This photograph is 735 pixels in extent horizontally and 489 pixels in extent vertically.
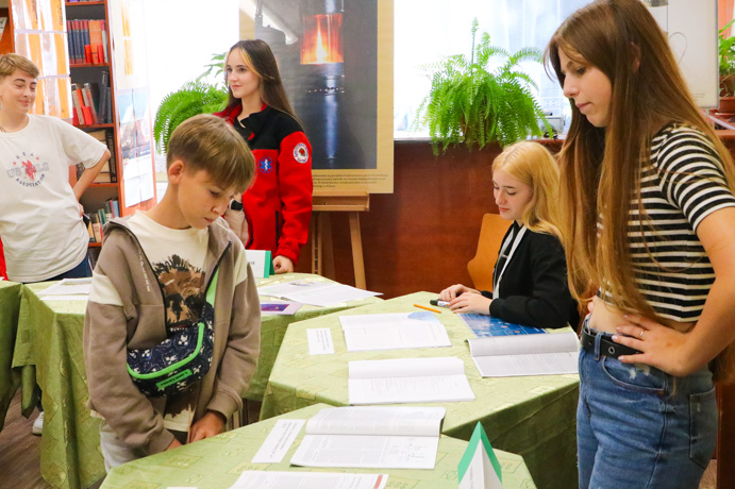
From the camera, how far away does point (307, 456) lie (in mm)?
1391

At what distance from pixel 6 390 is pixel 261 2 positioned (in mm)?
2161

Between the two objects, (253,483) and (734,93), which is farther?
(734,93)

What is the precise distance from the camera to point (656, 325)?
4.07 feet

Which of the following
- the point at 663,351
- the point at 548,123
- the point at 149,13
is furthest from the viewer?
the point at 149,13

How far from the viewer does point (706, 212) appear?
113 cm

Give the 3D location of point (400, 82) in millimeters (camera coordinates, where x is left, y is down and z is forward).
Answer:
(-246, -1214, 5851)

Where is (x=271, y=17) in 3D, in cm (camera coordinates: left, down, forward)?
(48, -113, 387)

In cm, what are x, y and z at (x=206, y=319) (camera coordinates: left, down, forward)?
(33, 16, 161)

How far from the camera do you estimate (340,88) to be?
3843 mm

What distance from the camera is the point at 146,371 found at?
1.51 metres

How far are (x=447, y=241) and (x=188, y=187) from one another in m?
2.62

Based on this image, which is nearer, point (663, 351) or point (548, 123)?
point (663, 351)

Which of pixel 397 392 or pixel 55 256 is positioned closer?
pixel 397 392

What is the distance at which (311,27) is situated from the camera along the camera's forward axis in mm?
3838

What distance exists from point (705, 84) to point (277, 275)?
2208 millimetres

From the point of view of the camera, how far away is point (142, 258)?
60.5 inches

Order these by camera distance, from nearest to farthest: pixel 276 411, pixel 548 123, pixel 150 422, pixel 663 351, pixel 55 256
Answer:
1. pixel 663 351
2. pixel 150 422
3. pixel 276 411
4. pixel 55 256
5. pixel 548 123

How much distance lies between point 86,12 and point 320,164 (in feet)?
7.84

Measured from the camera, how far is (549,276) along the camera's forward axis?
2222 millimetres

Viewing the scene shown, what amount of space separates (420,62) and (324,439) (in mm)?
4678

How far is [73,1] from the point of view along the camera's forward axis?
16.8ft

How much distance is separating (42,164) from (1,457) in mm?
1219
